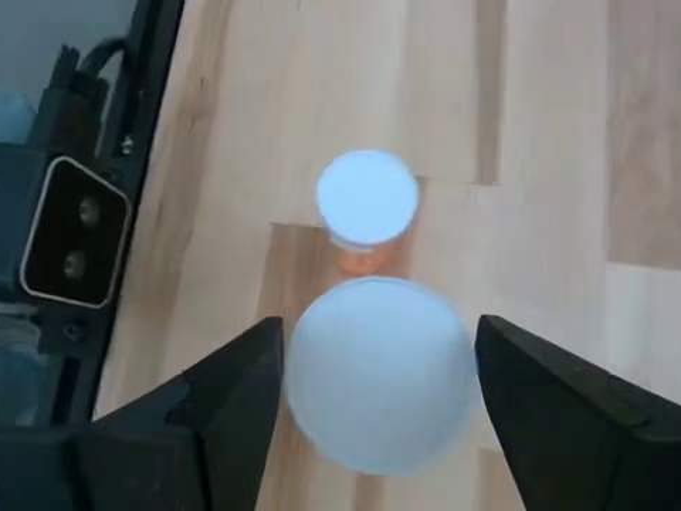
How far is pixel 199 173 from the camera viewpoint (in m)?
0.188

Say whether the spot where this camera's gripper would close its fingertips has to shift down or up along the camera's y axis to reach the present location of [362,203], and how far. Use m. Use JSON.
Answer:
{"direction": "up", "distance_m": 0.033}

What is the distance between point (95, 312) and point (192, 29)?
128 millimetres

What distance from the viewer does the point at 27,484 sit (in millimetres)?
36

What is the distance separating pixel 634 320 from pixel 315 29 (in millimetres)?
176

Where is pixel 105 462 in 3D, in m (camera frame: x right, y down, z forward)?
(-0.021, 0.019, 0.041)

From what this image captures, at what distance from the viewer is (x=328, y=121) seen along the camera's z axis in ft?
0.629

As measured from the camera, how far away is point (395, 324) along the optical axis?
0.108 m

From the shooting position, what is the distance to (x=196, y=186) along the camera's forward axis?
0.613 feet

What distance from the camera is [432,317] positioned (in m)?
0.108

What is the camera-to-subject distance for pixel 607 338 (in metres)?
0.171

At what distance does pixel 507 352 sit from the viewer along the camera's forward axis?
0.087 metres

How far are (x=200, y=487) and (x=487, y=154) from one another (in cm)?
16.6

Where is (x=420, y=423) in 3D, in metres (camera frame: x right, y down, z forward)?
(0.018, 0.038, 0.103)

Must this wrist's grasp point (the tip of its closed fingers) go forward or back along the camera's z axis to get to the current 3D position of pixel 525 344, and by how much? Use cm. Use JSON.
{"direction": "back", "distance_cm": 2.3}

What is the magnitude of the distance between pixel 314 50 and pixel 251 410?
166 mm

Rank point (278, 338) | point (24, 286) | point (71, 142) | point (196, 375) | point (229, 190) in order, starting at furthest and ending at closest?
point (229, 190), point (71, 142), point (24, 286), point (278, 338), point (196, 375)

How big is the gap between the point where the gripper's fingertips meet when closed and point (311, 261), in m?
0.076

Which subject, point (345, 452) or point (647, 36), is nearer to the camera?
point (345, 452)

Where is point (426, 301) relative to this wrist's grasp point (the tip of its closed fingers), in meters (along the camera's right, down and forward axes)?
(0.010, -0.009, 0.000)

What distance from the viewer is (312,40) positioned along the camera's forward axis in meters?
0.200

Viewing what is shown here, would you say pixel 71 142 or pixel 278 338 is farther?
pixel 71 142

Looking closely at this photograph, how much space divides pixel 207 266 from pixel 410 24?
0.135 metres

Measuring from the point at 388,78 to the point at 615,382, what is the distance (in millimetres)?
159

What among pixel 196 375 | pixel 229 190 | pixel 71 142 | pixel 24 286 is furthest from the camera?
pixel 229 190

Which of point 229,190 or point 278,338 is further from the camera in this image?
point 229,190

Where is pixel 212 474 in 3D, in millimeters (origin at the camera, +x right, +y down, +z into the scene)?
(-18, 31, 64)
